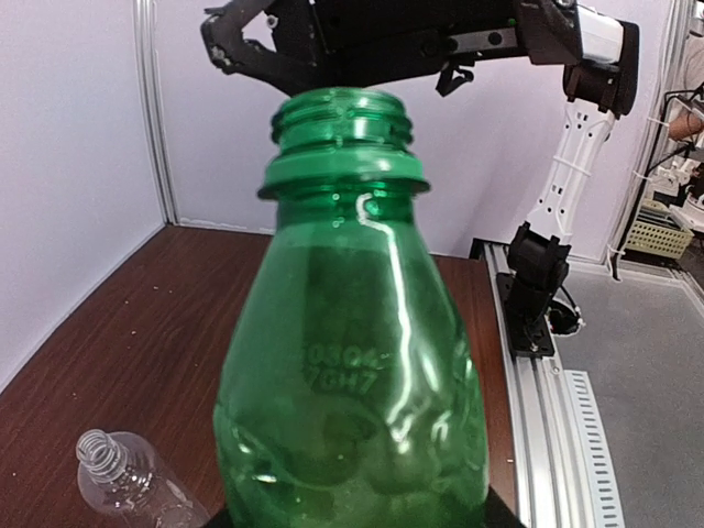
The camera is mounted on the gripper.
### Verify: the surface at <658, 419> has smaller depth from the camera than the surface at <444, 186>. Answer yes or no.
yes

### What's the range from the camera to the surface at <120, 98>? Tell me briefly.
Roughly 0.580m from the viewpoint.

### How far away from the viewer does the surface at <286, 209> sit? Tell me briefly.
Depth: 0.058m.

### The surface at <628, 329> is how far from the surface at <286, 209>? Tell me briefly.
Around 0.675m.

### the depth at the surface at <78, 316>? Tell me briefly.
0.505m, roughly.

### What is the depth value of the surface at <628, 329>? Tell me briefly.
Maybe 0.524m.

